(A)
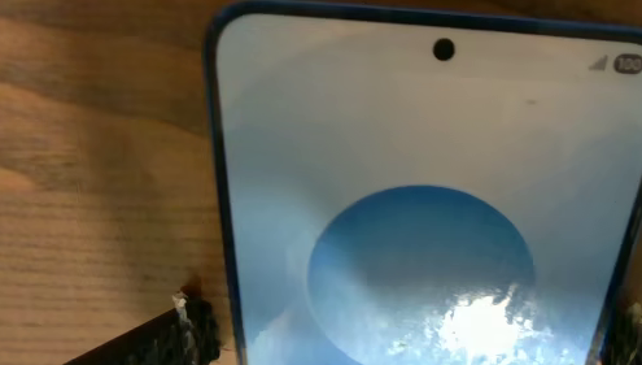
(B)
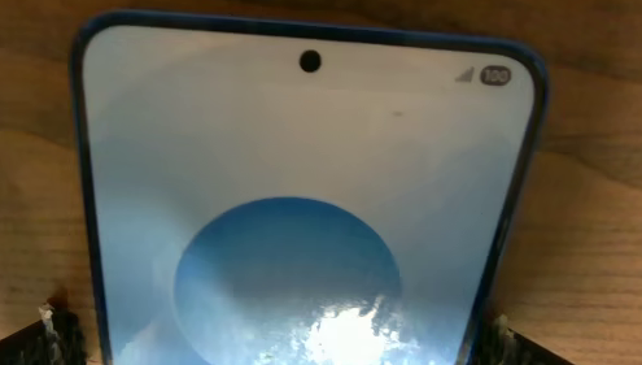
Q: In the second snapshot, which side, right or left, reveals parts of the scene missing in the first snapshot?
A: right
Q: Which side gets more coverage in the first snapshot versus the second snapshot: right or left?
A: left
